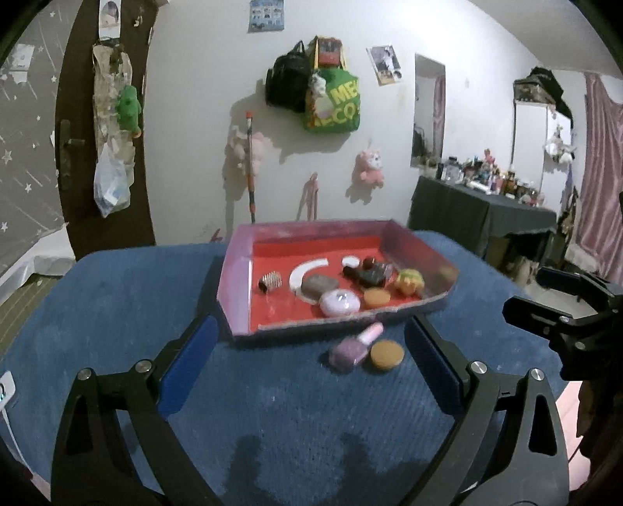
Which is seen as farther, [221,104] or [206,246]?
[221,104]

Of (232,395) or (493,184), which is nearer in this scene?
(232,395)

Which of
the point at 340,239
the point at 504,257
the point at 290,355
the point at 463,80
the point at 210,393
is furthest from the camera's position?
the point at 504,257

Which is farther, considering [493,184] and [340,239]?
[493,184]

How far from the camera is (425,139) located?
146.1 centimetres

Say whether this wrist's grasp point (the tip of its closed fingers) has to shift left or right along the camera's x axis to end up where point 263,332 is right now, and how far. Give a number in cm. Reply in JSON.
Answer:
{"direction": "left", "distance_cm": 4.9}

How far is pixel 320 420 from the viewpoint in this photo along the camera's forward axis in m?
0.177

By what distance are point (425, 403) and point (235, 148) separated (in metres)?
1.354

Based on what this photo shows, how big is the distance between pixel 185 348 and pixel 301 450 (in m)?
0.154

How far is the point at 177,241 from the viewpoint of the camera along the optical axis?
4.691ft

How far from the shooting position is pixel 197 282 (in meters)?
0.368

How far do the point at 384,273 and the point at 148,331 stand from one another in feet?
1.202

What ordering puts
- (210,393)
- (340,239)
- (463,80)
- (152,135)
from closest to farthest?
(210,393) → (340,239) → (152,135) → (463,80)

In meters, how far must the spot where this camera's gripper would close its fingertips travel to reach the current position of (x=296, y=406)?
0.130

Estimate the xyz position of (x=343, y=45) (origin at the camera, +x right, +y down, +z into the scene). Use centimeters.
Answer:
(20.3, -120.4, 103.7)

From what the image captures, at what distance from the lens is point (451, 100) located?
53.01 inches

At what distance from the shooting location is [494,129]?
150.1cm

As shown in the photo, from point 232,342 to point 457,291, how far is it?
0.368 m

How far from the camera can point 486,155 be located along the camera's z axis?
157.6 centimetres

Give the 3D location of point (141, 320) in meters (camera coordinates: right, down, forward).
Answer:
(-0.239, 0.102, 0.269)

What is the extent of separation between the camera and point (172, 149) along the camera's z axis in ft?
3.866

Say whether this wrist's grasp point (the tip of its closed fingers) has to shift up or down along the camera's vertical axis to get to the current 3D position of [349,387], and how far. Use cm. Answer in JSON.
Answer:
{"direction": "down", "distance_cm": 10.5}

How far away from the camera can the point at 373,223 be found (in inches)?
18.80

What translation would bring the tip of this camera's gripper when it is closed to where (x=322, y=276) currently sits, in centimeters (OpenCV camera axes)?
(2.0, 0.9, 23.8)

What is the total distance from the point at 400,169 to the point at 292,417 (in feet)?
5.413

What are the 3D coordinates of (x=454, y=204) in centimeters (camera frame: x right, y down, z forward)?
(86.7, -26.0, 123.8)

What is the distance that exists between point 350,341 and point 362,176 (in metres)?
1.298
